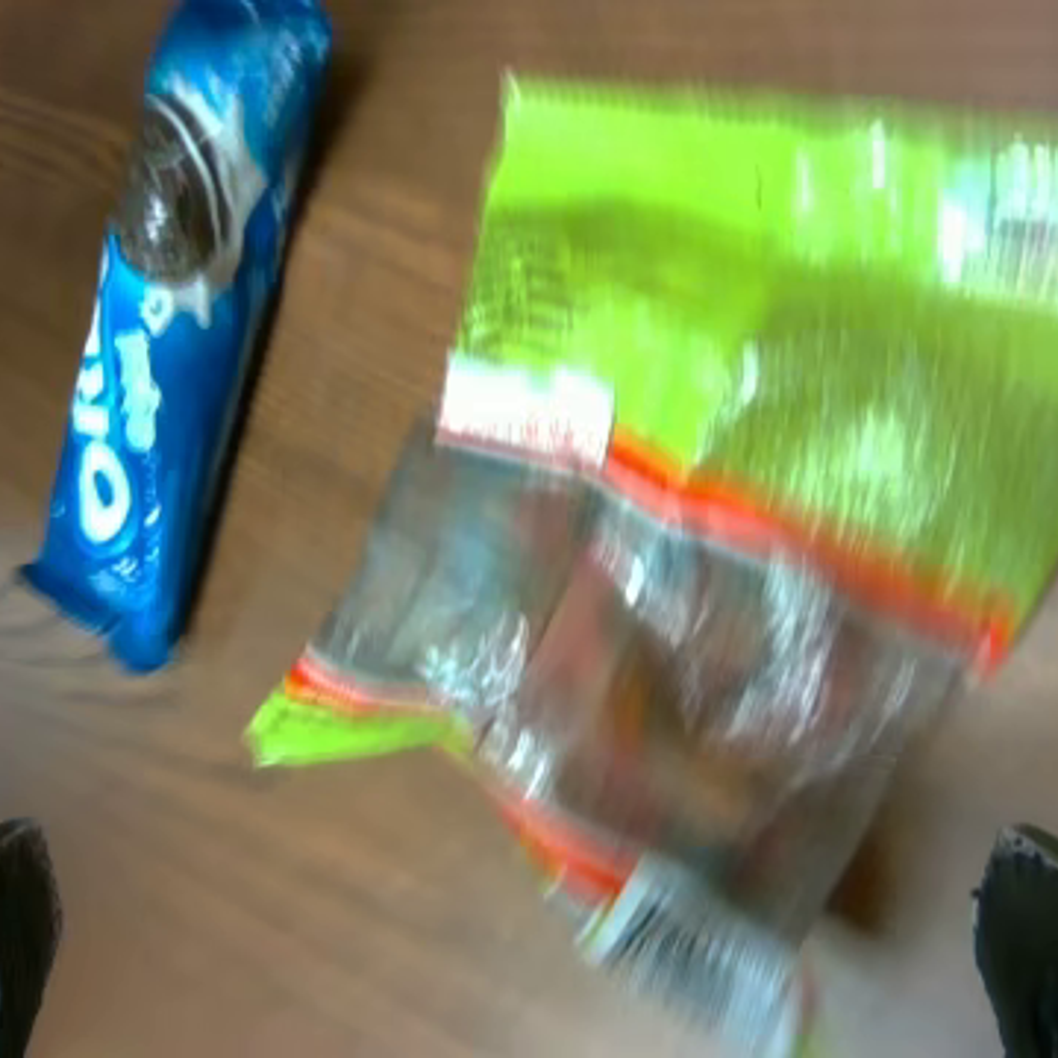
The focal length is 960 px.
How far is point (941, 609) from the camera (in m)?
0.180
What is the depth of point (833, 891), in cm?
19.0
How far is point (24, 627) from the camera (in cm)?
34.6
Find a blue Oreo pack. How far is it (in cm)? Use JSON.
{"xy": [236, 72], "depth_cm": 23.8}
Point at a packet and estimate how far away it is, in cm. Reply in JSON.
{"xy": [844, 318], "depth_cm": 18.8}
